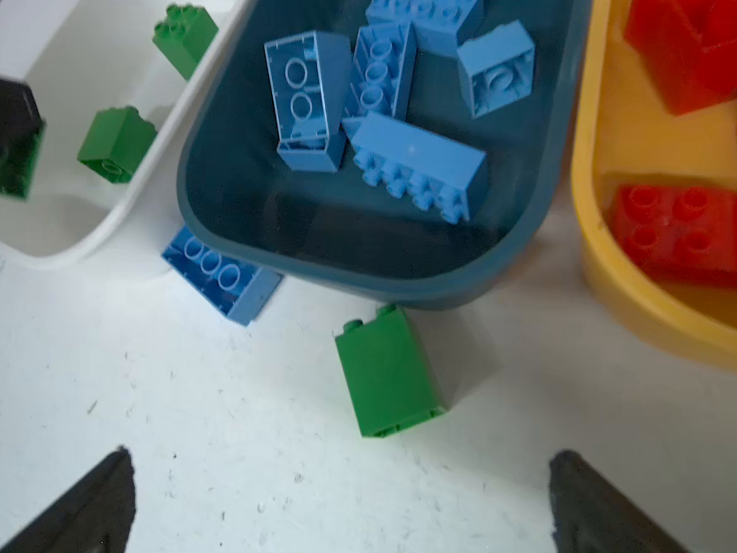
Which way would you flick the blue lego @ (222,280), left or right from the camera's view, to widen its gap to the green lego @ (390,376)?
=> left
In this photo, which edge of the blue lego @ (222,280) faces toward the green lego @ (390,376): left or right?
=> right
If y coordinates were measured upward from the bottom edge of the photo, which of the blue lego @ (222,280) or the green lego @ (390,376) would have the larger y?
=> the blue lego
